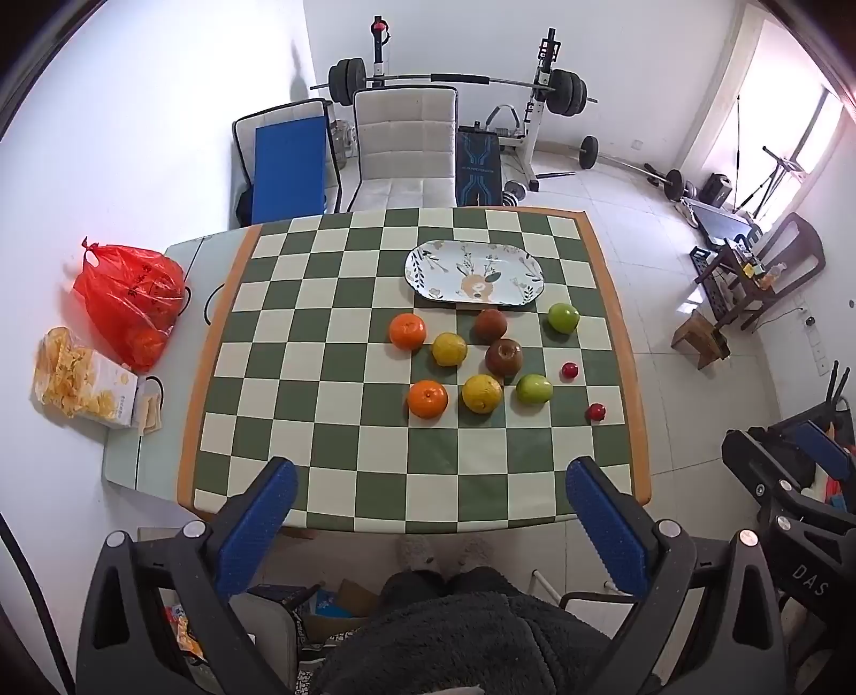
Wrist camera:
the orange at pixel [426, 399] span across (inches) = 2.4
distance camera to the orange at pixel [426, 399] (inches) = 19.2
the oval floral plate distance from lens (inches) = 24.8
